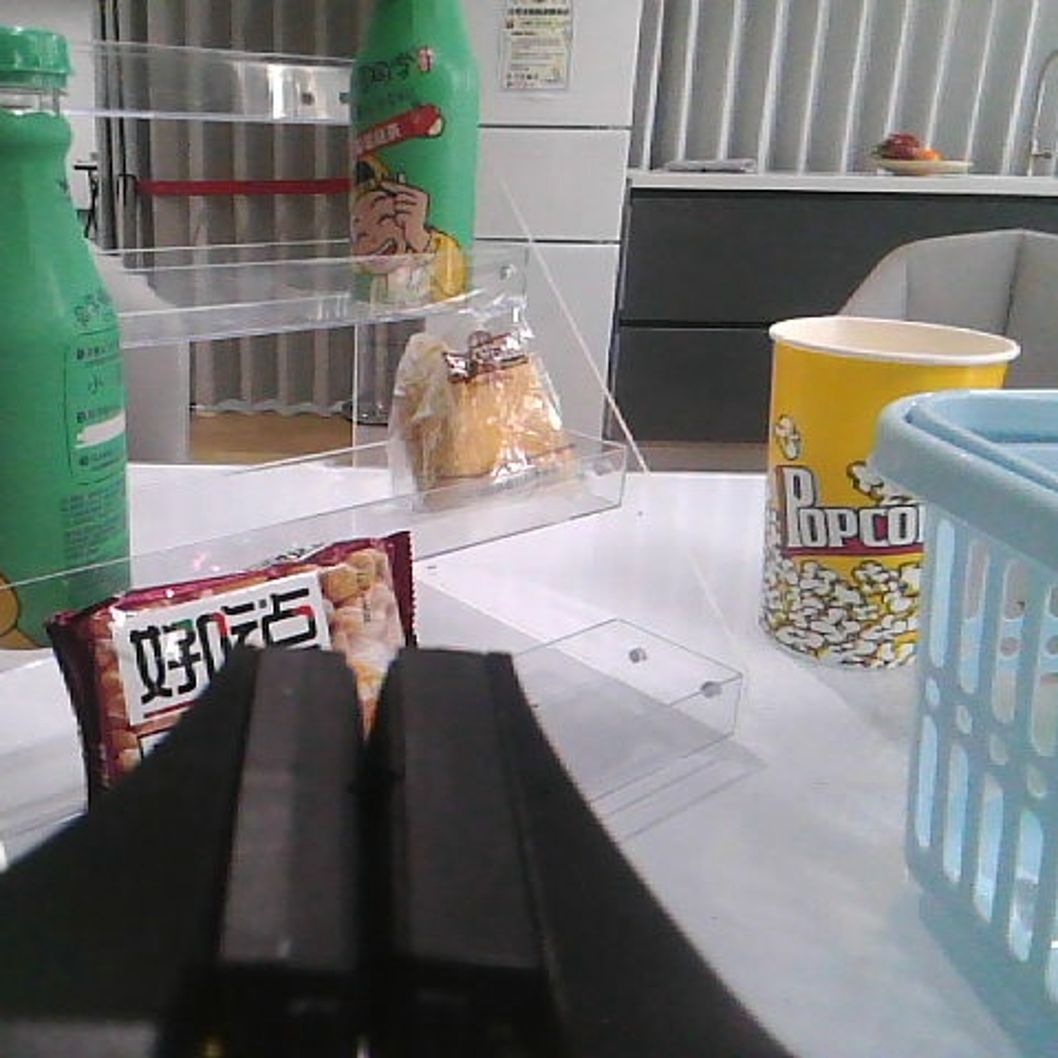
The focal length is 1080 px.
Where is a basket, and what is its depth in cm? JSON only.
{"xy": [988, 664], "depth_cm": 34.7}
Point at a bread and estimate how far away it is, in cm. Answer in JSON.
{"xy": [479, 422], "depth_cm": 50.3}
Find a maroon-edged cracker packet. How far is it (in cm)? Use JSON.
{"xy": [188, 635], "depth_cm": 36.3}
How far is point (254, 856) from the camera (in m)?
0.080
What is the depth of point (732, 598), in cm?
68.9
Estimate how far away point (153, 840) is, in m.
0.080
